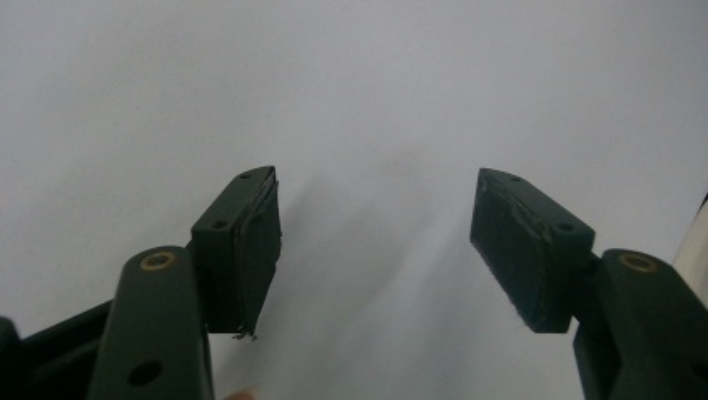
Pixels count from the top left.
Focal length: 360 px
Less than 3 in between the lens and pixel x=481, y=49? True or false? false
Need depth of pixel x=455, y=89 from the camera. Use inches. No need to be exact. about 6 in
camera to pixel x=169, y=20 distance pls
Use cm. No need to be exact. about 13 cm
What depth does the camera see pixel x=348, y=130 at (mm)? about 134 mm
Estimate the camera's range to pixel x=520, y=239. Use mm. about 81 mm
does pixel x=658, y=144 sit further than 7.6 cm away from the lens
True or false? true
